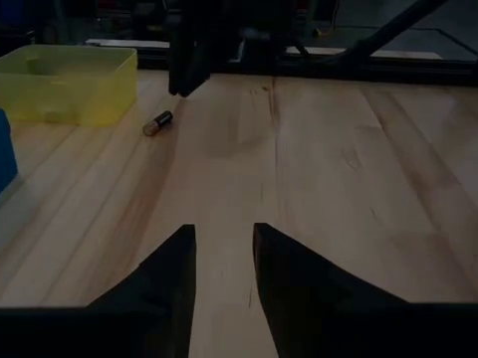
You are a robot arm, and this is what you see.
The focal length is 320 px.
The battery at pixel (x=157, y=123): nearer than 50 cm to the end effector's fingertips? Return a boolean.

true

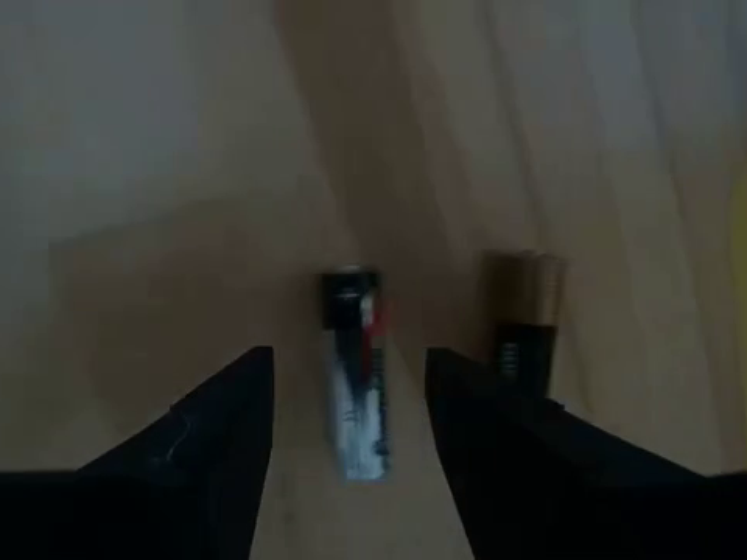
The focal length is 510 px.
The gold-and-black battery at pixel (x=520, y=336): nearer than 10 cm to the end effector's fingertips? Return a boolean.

true

